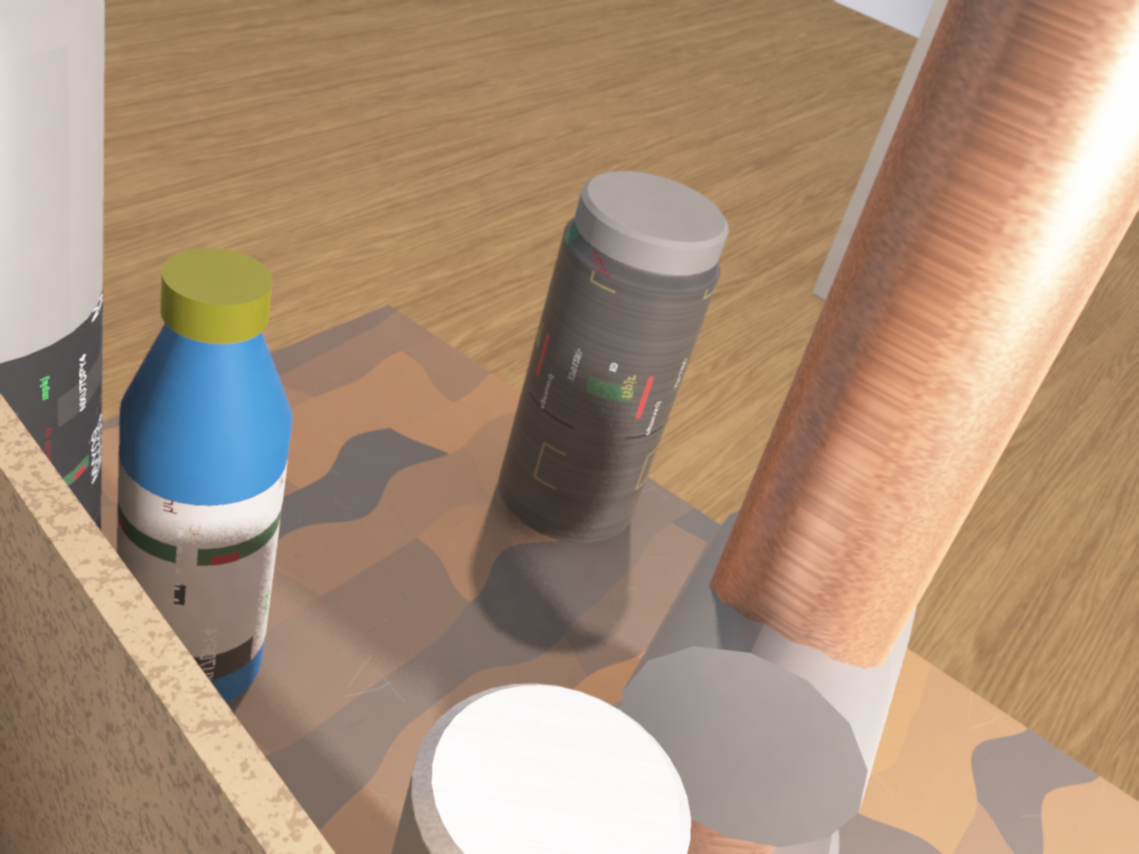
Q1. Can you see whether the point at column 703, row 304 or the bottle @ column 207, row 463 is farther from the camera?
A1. The point at column 703, row 304

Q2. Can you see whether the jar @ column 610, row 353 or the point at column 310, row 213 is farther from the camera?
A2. The point at column 310, row 213

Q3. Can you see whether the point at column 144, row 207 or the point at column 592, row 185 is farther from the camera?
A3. The point at column 144, row 207

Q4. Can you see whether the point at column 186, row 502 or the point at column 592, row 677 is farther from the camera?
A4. The point at column 592, row 677

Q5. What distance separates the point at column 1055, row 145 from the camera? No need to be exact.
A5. Around 231 millimeters

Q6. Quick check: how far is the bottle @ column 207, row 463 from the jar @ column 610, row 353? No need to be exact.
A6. Around 171 millimeters

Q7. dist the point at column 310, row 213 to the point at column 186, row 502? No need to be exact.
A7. Around 2074 millimeters

